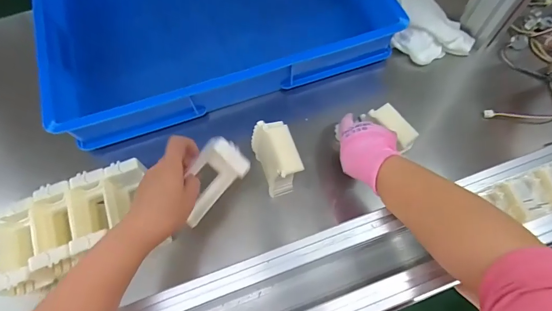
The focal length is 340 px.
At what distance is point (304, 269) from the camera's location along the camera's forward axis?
52.0 cm

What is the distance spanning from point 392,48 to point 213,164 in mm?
432

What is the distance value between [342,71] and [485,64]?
30.5 cm

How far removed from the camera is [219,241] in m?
0.65

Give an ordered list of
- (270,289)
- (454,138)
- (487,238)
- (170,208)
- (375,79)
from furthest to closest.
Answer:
(454,138) > (375,79) > (270,289) > (170,208) > (487,238)

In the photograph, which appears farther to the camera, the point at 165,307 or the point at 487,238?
the point at 165,307

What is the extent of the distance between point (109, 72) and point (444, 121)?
76.3 cm

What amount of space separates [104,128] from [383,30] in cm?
50.5

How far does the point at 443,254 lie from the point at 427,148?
0.62 m

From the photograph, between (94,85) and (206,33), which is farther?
(206,33)

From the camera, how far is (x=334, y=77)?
671mm

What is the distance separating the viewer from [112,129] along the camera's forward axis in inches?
23.42

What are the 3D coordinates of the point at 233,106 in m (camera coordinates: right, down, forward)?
(-0.081, -0.093, 0.650)

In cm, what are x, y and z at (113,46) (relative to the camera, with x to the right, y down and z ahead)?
(-32.3, -21.5, 67.7)

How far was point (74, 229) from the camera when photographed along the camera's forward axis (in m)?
0.47

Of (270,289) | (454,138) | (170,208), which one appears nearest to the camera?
(170,208)

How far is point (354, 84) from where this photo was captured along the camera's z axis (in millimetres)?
691

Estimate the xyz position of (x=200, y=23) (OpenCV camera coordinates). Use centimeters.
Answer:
(-16.3, -28.3, 73.3)

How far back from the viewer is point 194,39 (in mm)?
724

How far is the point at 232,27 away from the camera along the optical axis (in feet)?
2.44

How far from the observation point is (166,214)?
1.193 ft

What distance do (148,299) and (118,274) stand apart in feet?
0.24

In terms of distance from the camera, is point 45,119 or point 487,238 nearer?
point 487,238
